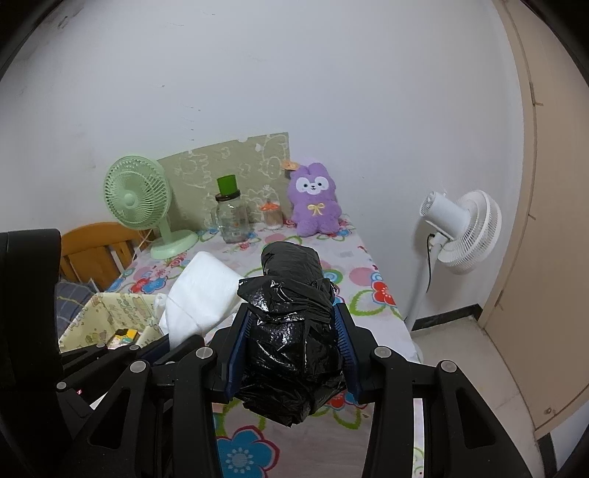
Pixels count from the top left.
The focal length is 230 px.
* **closer: the spot at pixel 423,341 or the spot at pixel 358,350:** The spot at pixel 358,350.
* **camera-to-spot at pixel 421,115 distance:** 55.8 cm.
* **depth reading for the spot at pixel 332,95:** 54.9 cm.
* **real distance the spot at pixel 358,174 to the spot at pixel 421,115:** 31.6 cm.
* **Distance (the spot at pixel 331,388, the spot at pixel 332,95):** 70.8 cm.
* **farther-by the spot at pixel 251,212 vs the spot at pixel 331,388:** 64.8 cm.
* **real distance the spot at pixel 358,350 to the spot at pixel 423,341:** 123.7 cm.
